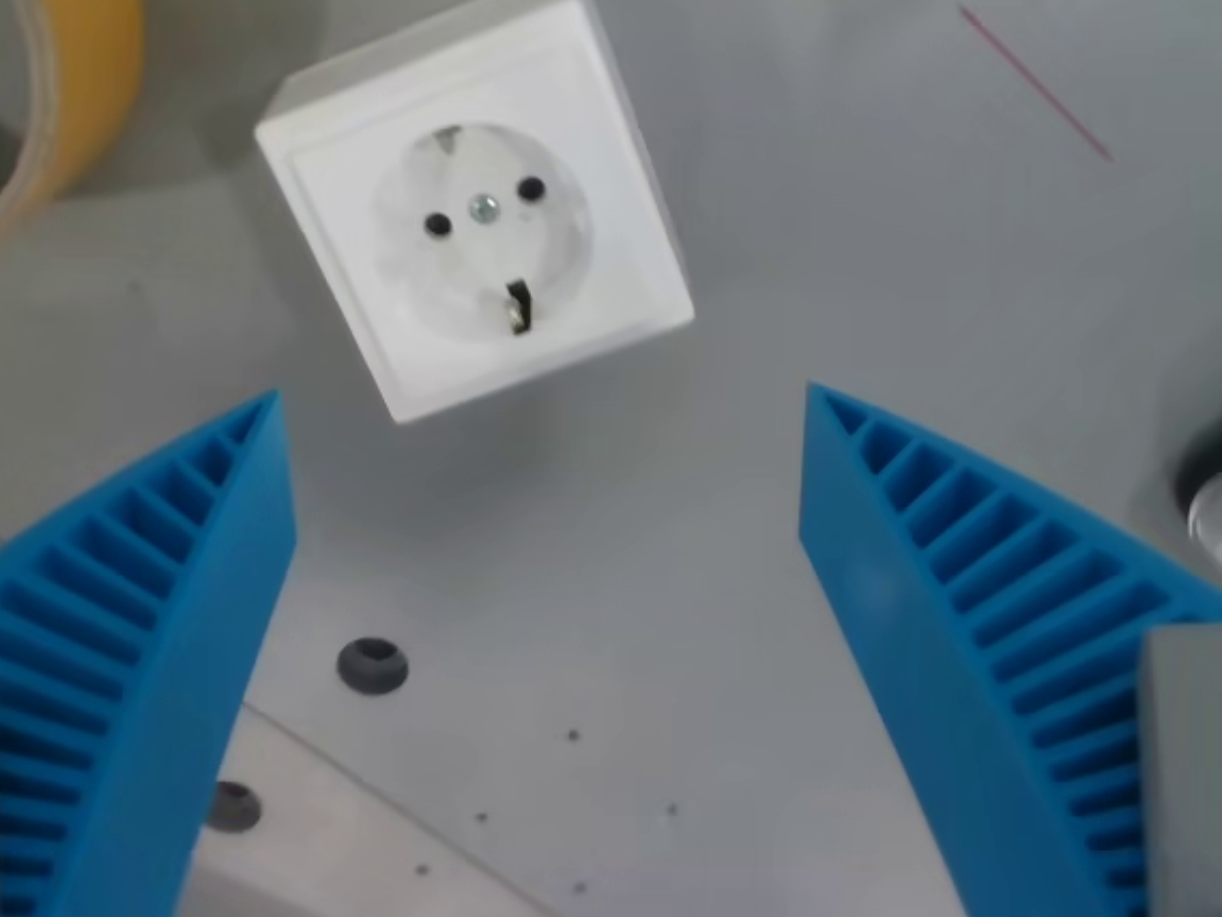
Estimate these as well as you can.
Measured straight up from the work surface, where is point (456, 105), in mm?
47

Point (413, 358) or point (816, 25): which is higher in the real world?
point (413, 358)

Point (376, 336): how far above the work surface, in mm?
49

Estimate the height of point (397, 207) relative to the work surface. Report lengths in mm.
40

